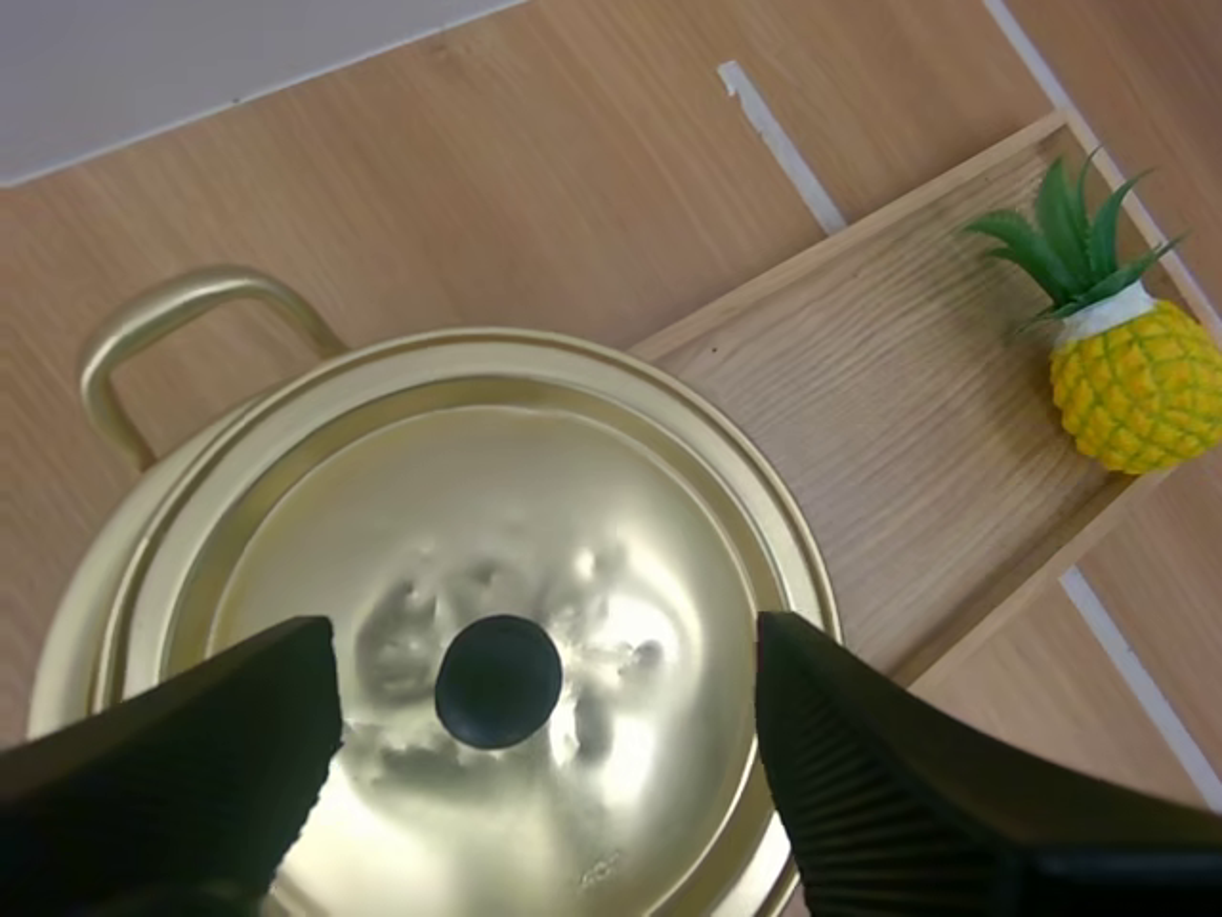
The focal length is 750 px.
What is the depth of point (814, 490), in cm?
28.2
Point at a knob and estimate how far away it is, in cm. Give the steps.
Position in the image: (499, 681)
Endpoints: (499, 616), (499, 749)
Span in the image = 749 − 616 = 133 px
Actual span ≈ 2.7 cm
Depth = focal length × actual span ÷ span in the image = 750 × 2.7 ÷ 133 = 15.2 cm
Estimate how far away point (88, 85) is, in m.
0.246
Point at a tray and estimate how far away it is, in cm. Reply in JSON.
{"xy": [898, 402], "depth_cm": 30.0}
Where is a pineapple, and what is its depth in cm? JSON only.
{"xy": [1131, 383], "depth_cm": 27.5}
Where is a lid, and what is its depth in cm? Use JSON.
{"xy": [575, 497], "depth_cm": 18.7}
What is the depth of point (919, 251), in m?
0.319
